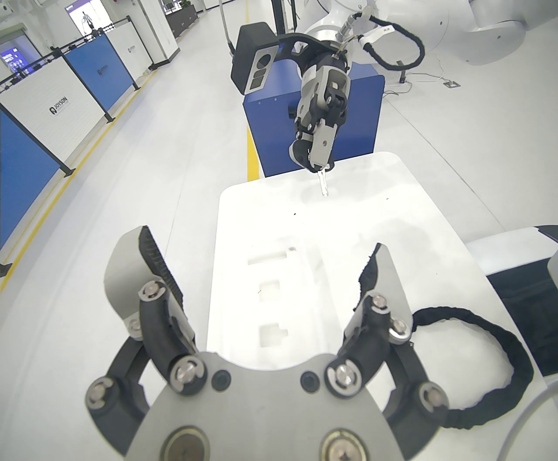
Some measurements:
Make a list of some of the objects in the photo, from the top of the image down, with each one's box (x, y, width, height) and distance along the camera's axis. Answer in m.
- white partition panel: [106, 22, 47, 59], 3.924 m
- blue partition panel: [66, 35, 67, 76], 3.232 m

